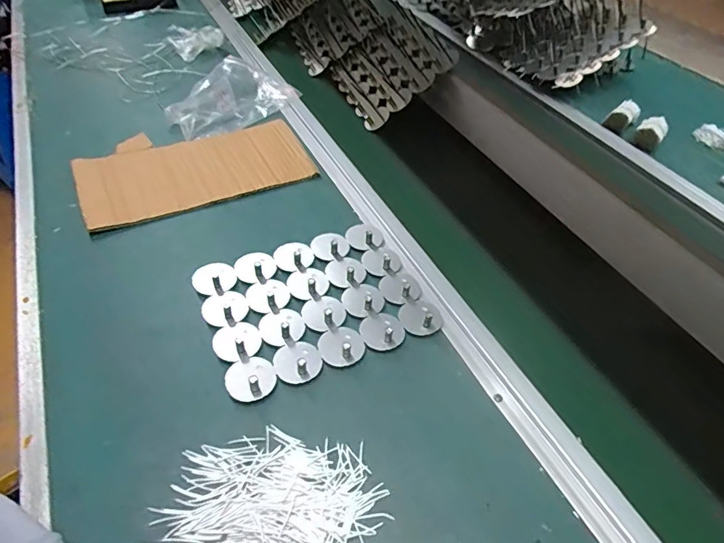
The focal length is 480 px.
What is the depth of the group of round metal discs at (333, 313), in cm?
50.0
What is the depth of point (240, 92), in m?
0.738
